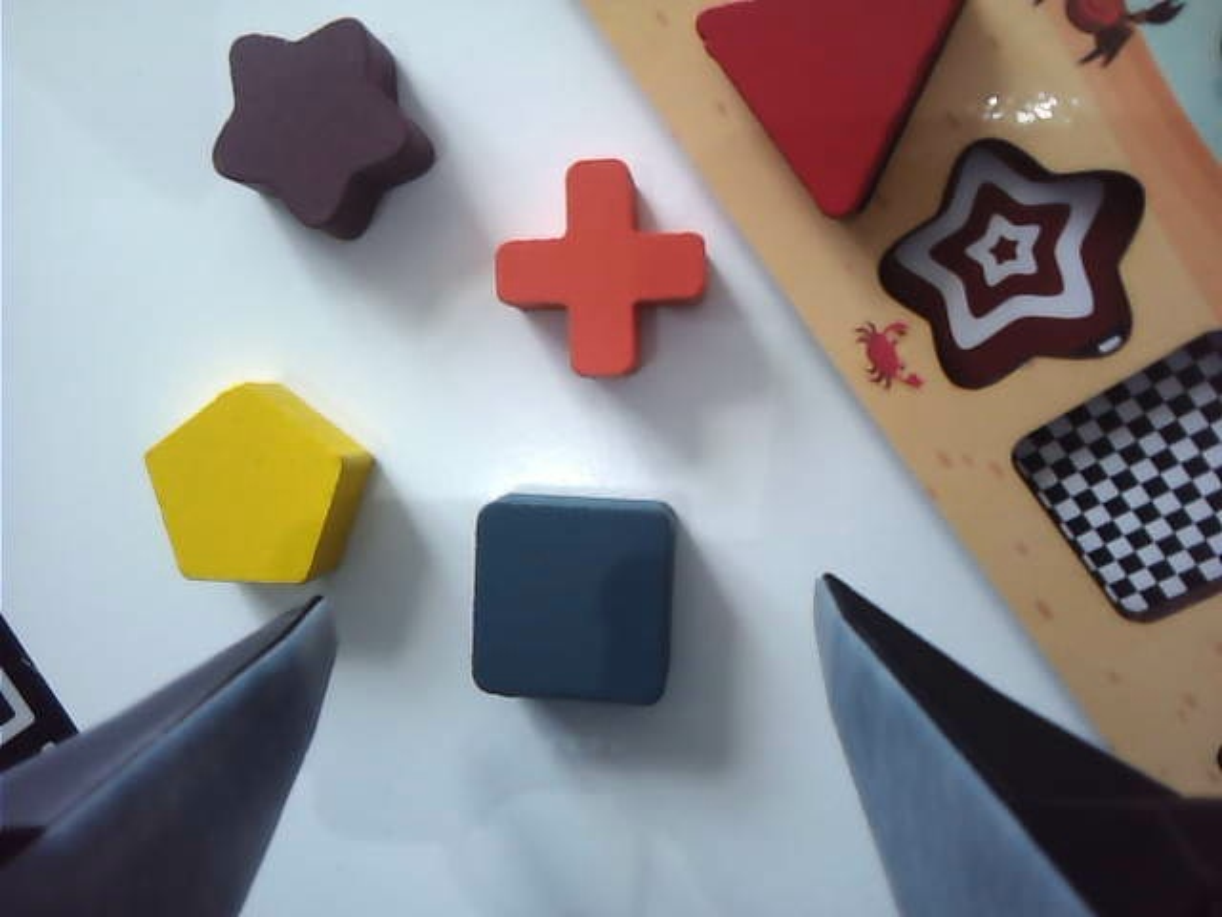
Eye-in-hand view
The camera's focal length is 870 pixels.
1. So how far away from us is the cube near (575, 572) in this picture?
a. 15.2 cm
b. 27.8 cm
a
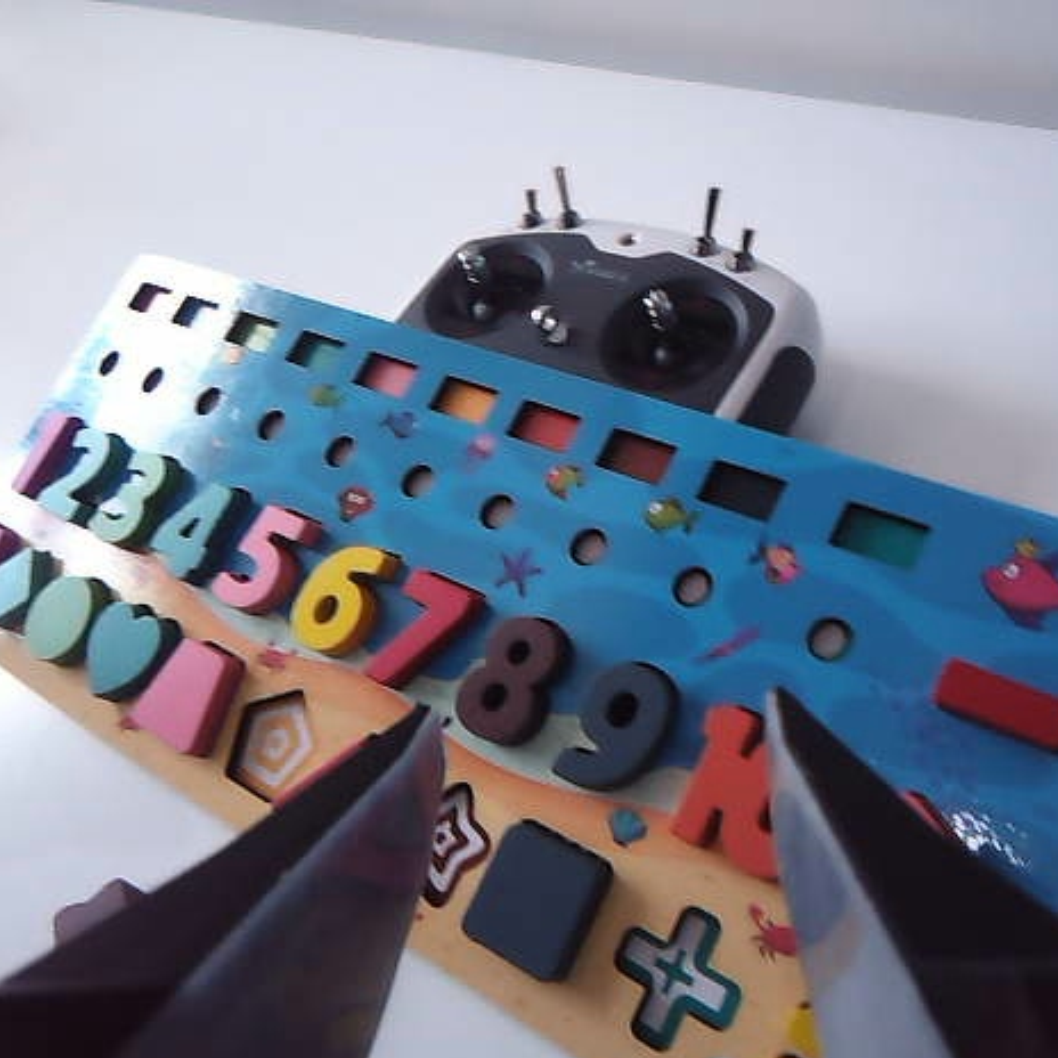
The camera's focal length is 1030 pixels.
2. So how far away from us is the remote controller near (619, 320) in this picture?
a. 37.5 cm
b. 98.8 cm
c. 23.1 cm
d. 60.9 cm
a
